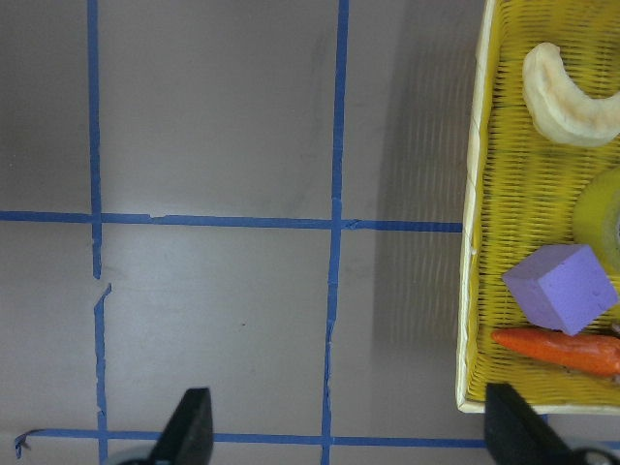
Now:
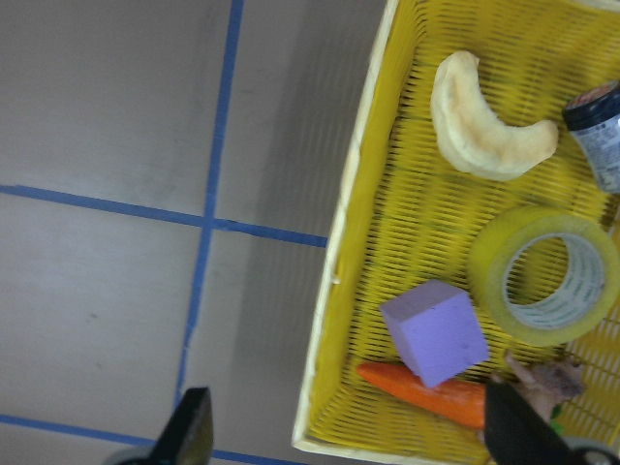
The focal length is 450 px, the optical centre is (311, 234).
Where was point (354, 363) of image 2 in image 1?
[486, 333]
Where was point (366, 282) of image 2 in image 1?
[486, 256]
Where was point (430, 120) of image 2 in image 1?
[523, 105]
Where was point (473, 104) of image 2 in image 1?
[563, 84]
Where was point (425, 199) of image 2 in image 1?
[527, 174]
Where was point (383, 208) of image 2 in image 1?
[491, 188]
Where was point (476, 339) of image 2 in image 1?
[605, 286]
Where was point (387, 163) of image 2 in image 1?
[488, 148]
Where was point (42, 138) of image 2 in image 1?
[186, 171]
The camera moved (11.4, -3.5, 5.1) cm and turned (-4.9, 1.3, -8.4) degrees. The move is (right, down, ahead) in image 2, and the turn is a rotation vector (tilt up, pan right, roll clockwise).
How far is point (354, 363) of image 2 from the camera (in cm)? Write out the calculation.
Match in image 1: (486, 333)
Lens distortion: small
Without the rotation = (486, 333) rotated by (4.9, -1.3, 8.4) degrees = (458, 316)
Shift in x = 458 − 354 = 104 px
Pixels from centre = 458 − 311 = 147 px
Depth = (focal length × move right − pixels from centre × move ahead) / shift = (450 × 11.4 − 147 × 5.1) / 104 = (5130 − 749.7) / 104 = 4380.3 / 104 = 42.1 cm
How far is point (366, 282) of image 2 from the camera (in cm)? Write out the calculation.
Match in image 1: (486, 256)
Lens distortion: small
Without the rotation = (486, 256) rotated by (4.9, -1.3, 8.4) degrees = (472, 242)
Shift in x = 472 − 366 = 106 px
Pixels from centre = 472 − 311 = 161 px
Depth = (focal length × move right − pixels from centre × move ahead) / shift = (450 × 11.4 − 161 × 5.1) / 106 = (5130 − 821.1) / 106 = 4308.9 / 106 = 40.6 cm
